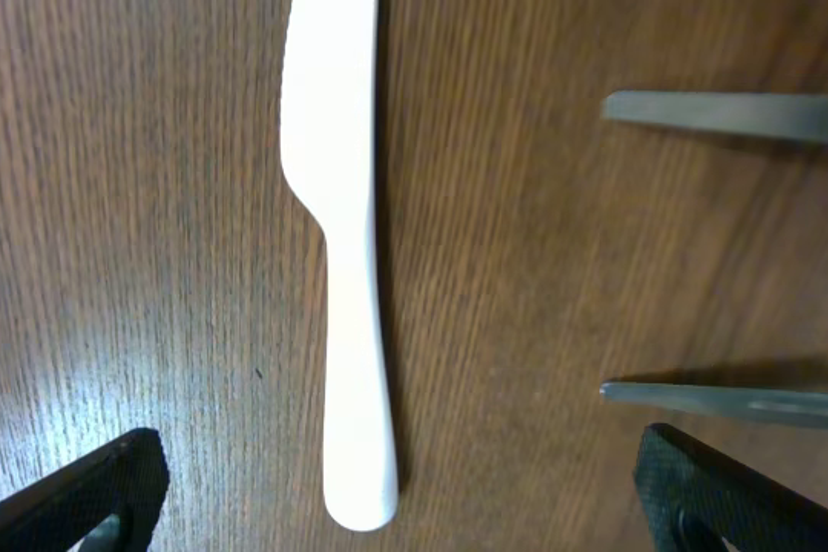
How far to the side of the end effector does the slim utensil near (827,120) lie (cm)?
10.4 cm right
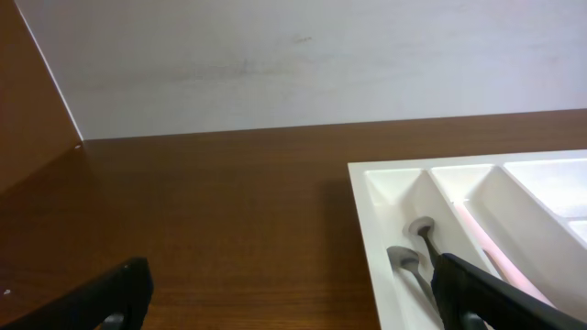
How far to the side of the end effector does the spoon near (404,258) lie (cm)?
10.9 cm right
